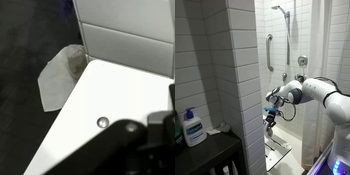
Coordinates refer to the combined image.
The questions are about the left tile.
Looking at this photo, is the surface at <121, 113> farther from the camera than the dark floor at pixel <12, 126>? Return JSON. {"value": false}
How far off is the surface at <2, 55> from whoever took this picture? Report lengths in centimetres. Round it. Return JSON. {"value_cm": 121}
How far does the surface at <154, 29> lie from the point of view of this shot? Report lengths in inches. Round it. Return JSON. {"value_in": 16}
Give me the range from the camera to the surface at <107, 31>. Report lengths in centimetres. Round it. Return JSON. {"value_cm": 46}
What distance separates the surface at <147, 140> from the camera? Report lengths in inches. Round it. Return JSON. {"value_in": 5}
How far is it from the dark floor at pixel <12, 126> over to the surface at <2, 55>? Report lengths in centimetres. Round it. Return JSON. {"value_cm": 31}
